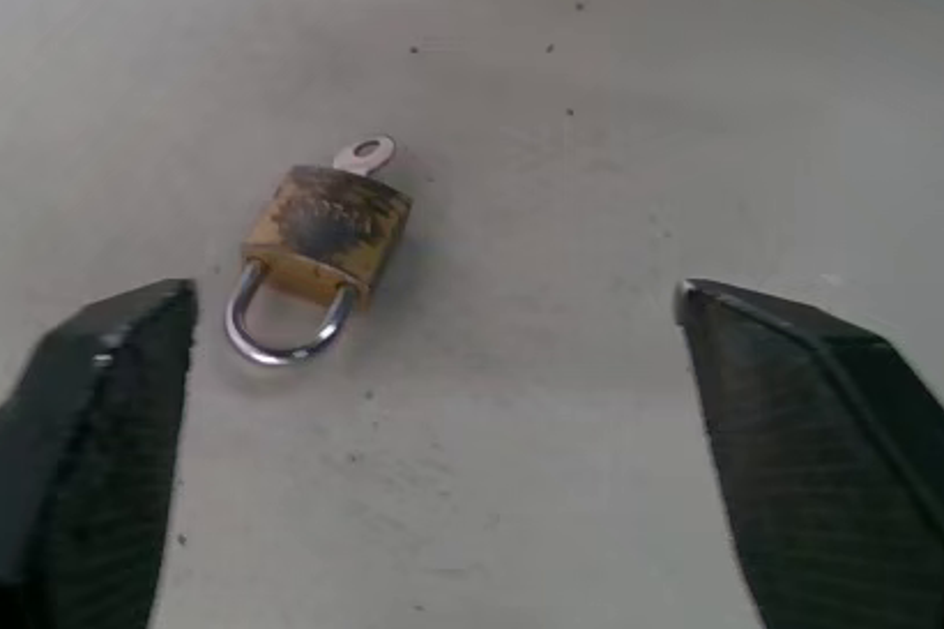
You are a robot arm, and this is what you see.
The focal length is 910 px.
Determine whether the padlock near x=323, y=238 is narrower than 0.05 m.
yes
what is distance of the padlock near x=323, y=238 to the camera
15.4 cm
